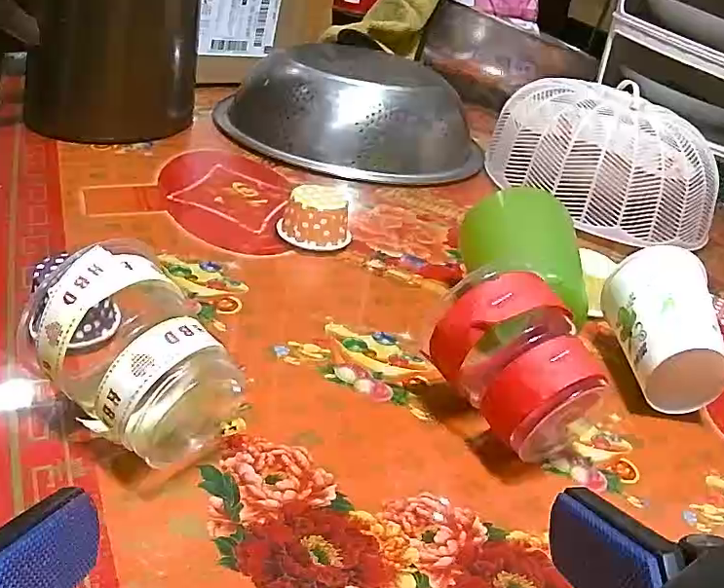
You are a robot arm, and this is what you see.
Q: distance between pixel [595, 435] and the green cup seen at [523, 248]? 112 millimeters.
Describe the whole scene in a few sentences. A table with a bright orange and red floral covering holds a mix of kitchen and party items, including clear containers wrapped in decorative bands, cups and small polka-dot baking cups. Behind them are an overturned metal colander, a white mesh food cover and a dark cylindrical container. Two blue gripper pads show at the bottom corners.
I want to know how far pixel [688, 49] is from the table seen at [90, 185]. 613 millimeters.
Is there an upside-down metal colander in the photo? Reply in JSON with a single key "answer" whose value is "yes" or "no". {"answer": "yes"}
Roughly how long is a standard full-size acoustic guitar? A standard full-size acoustic guitar is about one metre long.
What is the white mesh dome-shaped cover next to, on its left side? It is next to the overturned metal colander.
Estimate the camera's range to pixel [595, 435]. 373 millimeters.
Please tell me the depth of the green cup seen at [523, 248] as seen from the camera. 406 millimeters.
